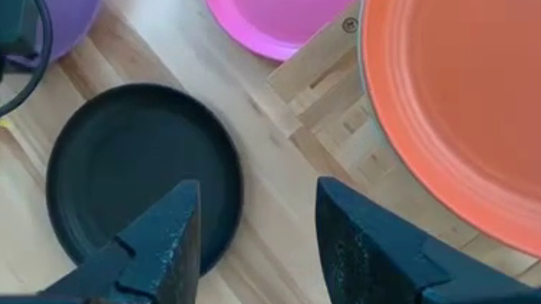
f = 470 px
Input: Who's farther from the camera here, point (293, 149) or the orange plate at pixel (530, 62)?
Output: Point (293, 149), by depth.
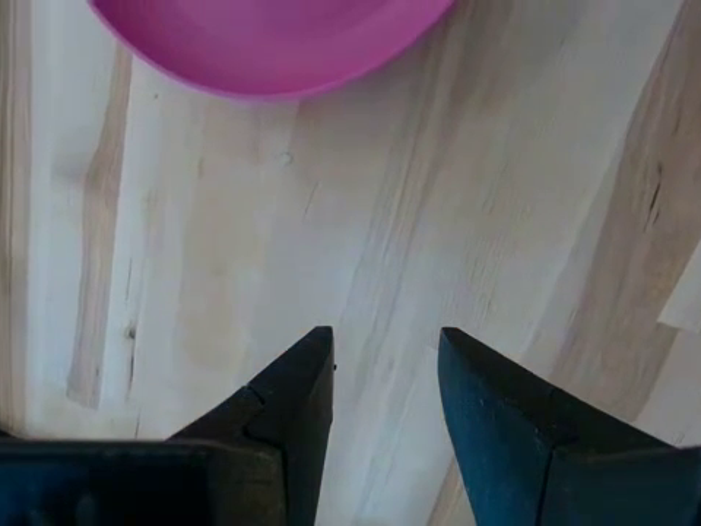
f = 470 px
Input: Who's farther from the camera here, point (192, 218) or the magenta plate at pixel (273, 35)?
Output: Point (192, 218), by depth.
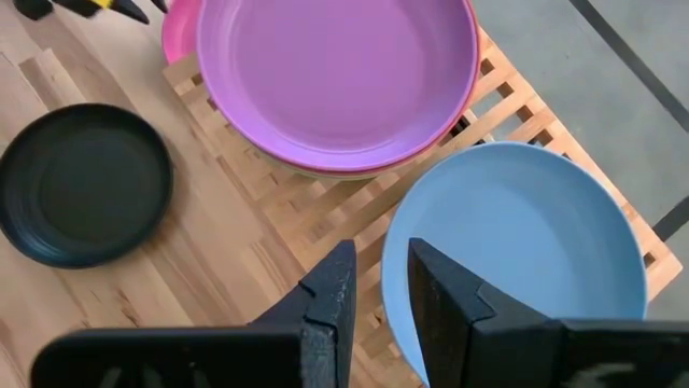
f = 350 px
Input: Who's farther from the camera here, point (130, 271) or the blue plate at pixel (517, 248)?
Output: Point (130, 271), by depth.
